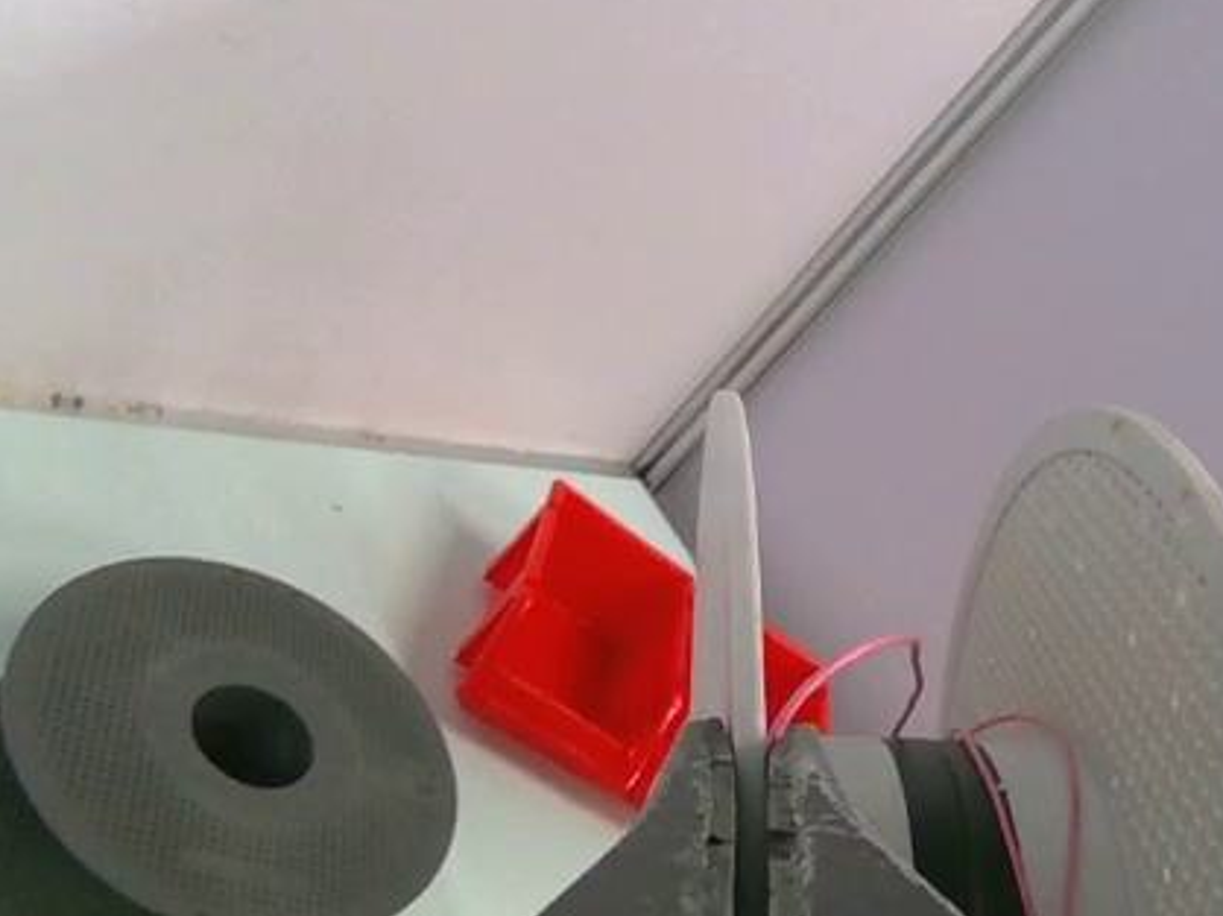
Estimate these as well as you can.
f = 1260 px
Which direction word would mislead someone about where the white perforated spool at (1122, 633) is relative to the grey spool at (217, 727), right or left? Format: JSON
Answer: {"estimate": "left"}
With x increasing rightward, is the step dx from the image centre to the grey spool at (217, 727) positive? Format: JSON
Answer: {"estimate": "no"}
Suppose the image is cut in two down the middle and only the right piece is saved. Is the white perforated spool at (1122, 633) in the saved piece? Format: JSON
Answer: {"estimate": "yes"}
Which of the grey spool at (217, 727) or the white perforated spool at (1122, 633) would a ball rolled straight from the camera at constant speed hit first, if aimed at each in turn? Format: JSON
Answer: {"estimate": "the white perforated spool"}
